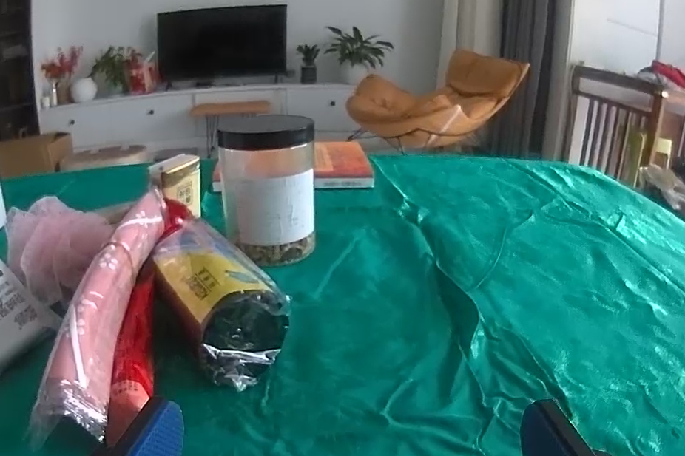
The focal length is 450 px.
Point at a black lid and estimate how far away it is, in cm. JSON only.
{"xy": [248, 132], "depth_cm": 31.9}
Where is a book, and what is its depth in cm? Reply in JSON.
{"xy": [343, 165], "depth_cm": 56.4}
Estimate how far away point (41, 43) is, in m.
2.27
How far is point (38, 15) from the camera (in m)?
2.15
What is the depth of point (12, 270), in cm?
28.0
